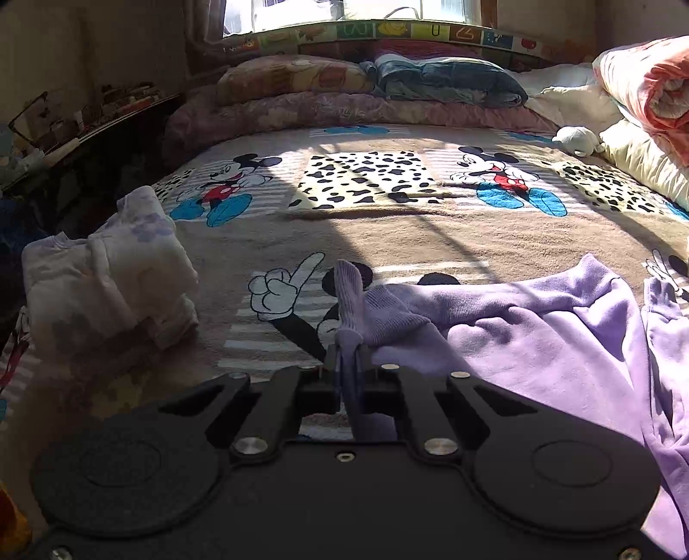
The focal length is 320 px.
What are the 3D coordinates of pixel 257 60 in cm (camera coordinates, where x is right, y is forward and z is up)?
(-36.2, 105.5, 88.0)

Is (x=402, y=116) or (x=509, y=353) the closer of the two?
(x=509, y=353)

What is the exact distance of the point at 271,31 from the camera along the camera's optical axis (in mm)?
1100

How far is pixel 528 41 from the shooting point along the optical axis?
106.4 centimetres

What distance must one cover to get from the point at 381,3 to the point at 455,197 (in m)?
1.289

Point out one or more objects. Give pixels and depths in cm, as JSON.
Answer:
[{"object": "lilac fleece garment", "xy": [560, 345], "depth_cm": 24.6}]

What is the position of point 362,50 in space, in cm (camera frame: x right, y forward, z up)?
(7.1, 117.4, 101.1)

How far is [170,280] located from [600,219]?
0.684 meters

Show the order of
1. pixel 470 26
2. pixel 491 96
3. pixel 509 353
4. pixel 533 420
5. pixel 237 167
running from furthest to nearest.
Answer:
1. pixel 470 26
2. pixel 491 96
3. pixel 237 167
4. pixel 509 353
5. pixel 533 420

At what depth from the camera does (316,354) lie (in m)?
0.294

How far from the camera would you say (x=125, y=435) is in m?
0.054

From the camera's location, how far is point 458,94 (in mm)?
935

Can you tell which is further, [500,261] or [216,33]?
[216,33]

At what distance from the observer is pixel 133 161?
1124mm

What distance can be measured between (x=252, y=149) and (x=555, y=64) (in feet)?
5.042

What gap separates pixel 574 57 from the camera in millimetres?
1056

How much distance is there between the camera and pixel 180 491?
0.141ft

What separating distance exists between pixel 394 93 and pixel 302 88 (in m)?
0.327
